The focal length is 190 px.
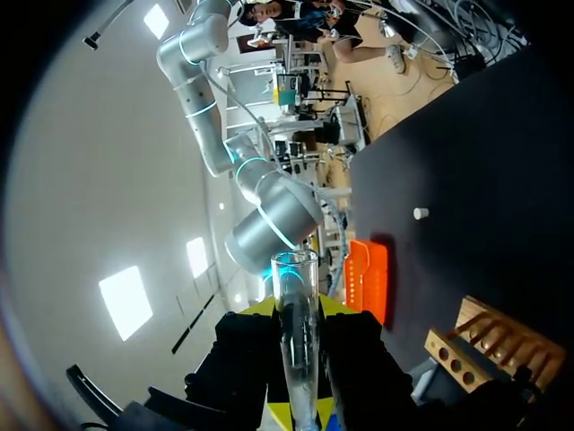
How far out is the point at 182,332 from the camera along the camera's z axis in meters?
1.94

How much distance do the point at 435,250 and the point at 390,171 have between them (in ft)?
0.74

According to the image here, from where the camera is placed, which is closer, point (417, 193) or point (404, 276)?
point (417, 193)

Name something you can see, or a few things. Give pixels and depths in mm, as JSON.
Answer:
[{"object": "tube", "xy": [298, 346], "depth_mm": 97}]

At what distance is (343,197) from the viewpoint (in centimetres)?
302.1

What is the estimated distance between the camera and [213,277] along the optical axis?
3.48 meters

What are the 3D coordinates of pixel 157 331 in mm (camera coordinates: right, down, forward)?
(-1559, 1197, 1454)

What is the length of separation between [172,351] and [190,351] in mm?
445

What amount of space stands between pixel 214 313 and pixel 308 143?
4466 millimetres

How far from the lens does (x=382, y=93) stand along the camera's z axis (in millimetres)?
1366

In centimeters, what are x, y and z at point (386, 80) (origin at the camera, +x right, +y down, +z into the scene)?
(81.6, -131.7, 122.0)

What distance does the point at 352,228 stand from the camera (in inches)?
95.27

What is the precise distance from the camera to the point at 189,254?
2.61 metres

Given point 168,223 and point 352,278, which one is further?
point 168,223

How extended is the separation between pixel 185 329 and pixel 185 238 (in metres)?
1.39

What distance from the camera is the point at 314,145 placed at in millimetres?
4598

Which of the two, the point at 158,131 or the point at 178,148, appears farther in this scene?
the point at 178,148

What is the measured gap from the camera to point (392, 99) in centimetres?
124.6
